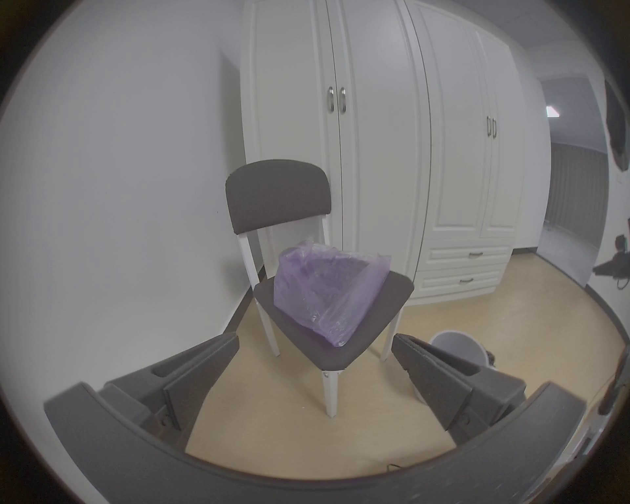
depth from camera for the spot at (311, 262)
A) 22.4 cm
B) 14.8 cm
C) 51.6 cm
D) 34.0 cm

C

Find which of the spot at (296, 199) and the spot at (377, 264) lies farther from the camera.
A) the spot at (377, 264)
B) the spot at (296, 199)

B

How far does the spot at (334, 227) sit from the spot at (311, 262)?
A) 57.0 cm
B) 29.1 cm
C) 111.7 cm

B

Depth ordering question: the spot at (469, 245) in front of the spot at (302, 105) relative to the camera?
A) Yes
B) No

B

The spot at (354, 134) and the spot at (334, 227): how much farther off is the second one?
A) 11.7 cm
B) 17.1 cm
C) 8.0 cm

B

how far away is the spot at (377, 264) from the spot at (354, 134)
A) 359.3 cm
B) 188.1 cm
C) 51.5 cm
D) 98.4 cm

C

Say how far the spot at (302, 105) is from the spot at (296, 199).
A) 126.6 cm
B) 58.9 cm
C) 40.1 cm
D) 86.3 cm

C

